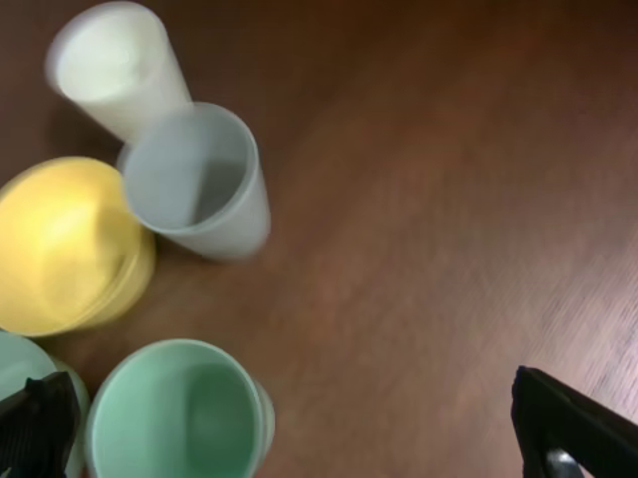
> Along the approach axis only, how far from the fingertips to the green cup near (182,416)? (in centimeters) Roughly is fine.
11 cm
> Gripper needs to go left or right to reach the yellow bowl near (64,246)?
left
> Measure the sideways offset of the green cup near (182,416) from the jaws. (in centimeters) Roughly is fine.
6 cm to the left
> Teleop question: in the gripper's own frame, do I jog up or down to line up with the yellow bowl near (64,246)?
down
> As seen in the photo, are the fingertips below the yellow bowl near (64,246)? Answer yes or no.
yes
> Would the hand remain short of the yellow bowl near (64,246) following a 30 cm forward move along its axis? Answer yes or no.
no
